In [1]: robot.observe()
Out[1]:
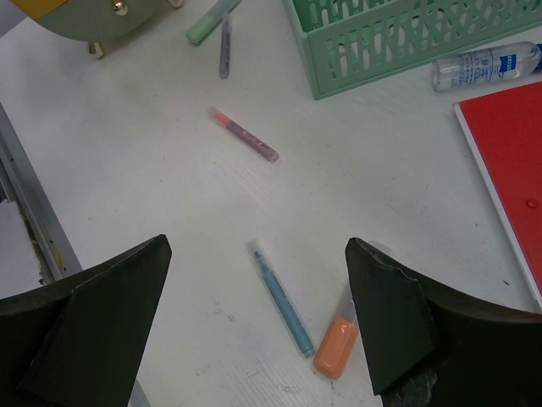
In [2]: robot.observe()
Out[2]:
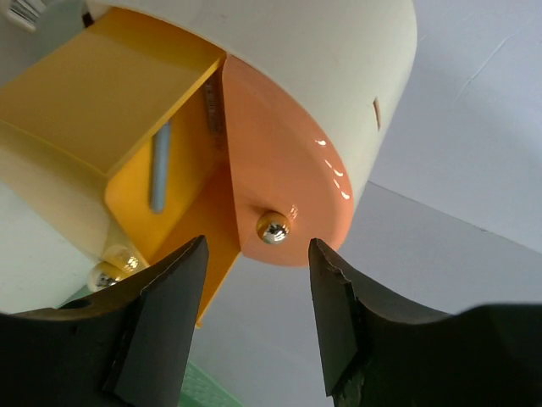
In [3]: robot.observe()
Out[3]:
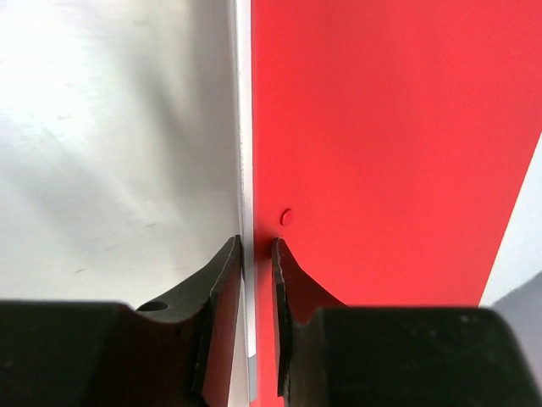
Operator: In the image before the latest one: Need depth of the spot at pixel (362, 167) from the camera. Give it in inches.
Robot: I'd say 7.9in.
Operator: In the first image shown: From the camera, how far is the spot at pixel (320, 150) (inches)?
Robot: 14.1in.
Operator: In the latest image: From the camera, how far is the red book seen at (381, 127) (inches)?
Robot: Somewhere near 6.6in.
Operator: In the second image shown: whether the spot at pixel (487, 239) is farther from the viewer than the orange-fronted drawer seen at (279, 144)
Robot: Yes
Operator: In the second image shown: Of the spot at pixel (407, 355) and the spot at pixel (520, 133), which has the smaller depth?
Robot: The spot at pixel (407, 355) is closest.
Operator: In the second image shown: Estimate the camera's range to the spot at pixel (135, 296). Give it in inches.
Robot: About 3.2in from the camera.
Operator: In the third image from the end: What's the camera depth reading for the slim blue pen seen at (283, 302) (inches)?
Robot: Maybe 11.8in.
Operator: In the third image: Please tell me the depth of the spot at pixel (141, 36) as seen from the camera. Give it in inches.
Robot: I'd say 5.2in.
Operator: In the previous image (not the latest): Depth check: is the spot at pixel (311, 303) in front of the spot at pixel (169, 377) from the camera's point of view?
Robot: No
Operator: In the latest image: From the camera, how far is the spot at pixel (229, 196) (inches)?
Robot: I'd estimate 7.0in.
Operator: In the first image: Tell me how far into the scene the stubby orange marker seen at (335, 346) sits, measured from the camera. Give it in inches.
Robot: Roughly 10.4in.
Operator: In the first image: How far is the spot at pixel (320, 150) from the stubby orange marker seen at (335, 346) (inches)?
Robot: Somewhere around 7.7in.
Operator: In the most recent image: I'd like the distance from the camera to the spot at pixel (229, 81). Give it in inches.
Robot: About 5.9in.
